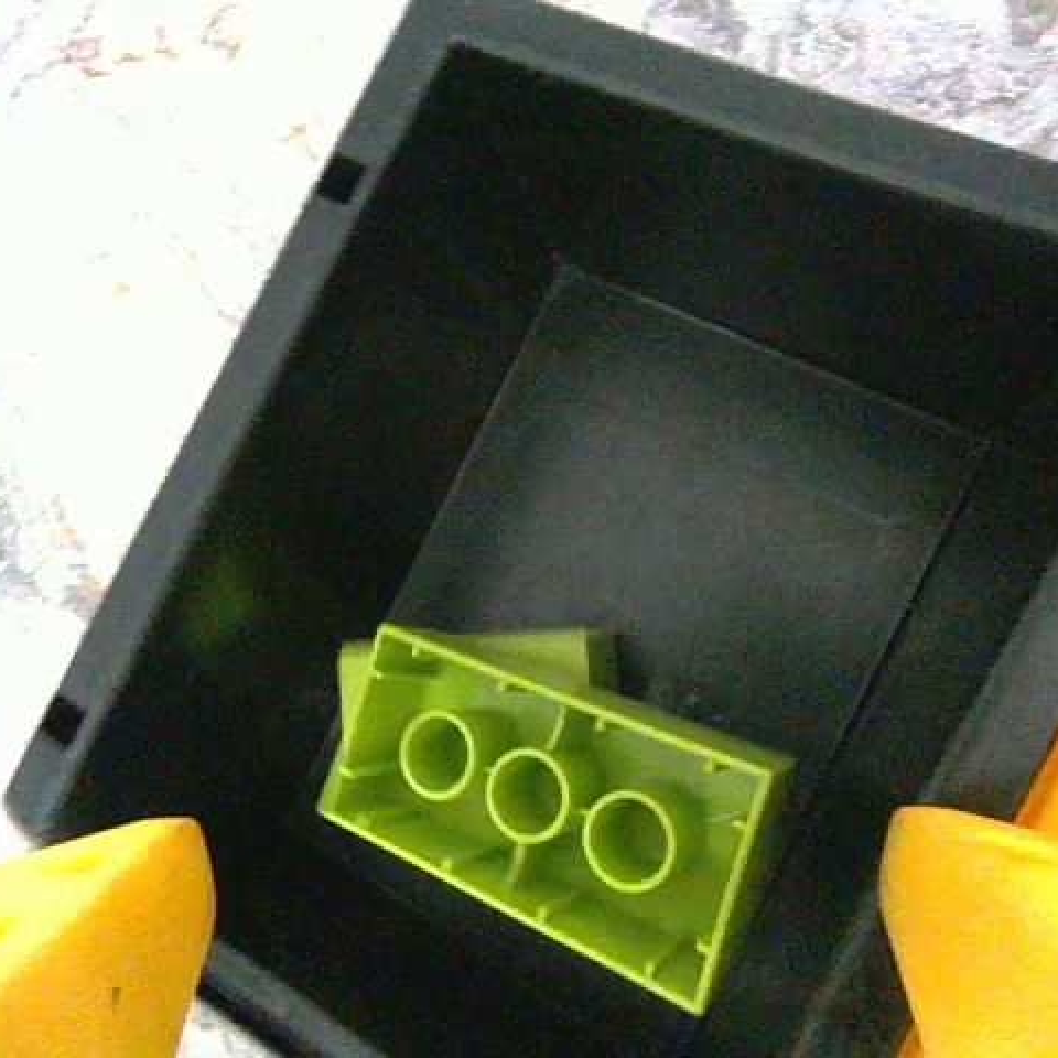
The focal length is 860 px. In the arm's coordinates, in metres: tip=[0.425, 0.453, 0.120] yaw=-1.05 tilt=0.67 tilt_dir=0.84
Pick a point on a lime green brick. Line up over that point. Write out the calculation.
Lime green brick: pixel (558, 827)
Going straight down, the gripper lands at: (618, 801)
Offset right in the picture ≈ -0.011 m
Offset up in the picture ≈ -0.004 m
Picture right, in the arm's axes = (cos(yaw), sin(yaw)) = (cos(-1.05), sin(-1.05)) = (0.498, -0.867)
Picture up, in the arm's axes = (-sin(yaw), cos(yaw)) = (0.867, 0.498)
Move = offset right × picture right + offset up × picture up = -0.011 × (0.498, -0.867) + (-0.004) × (0.867, 0.498) = (-0.009, 0.008) m
New position = tip + move = (0.425, 0.453) + (-0.009, 0.008) = (0.416, 0.461) m
Length of the move = √((-0.009)² + 0.008²) = 0.012 m
Lined up before moving (within 0.02 m)? 0.012 < 0.02, so yes
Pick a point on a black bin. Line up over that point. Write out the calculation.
Black bin: pixel (272, 400)
Going straight down, the gripper lands at: (618, 801)
Offset right in the picture ≈ -0.044 m
Offset up in the picture ≈ 0.060 m
Picture right, in the arm's axes = (cos(yaw), sin(yaw)) = (cos(-1.05), sin(-1.05)) = (0.498, -0.867)
Picture up, in the arm's axes = (-sin(yaw), cos(yaw)) = (0.867, 0.498)
Move = offset right × picture right + offset up × picture up = -0.044 × (0.498, -0.867) + 0.060 × (0.867, 0.498) = (0.030, 0.068) m
New position = tip + move = (0.425, 0.453) + (0.030, 0.068) = (0.455, 0.521) m
Length of the move = √(0.030² + 0.068²) = 0.074 m
Lined up before moving (within 0.02 m)? 0.074 ≥ 0.02, so no
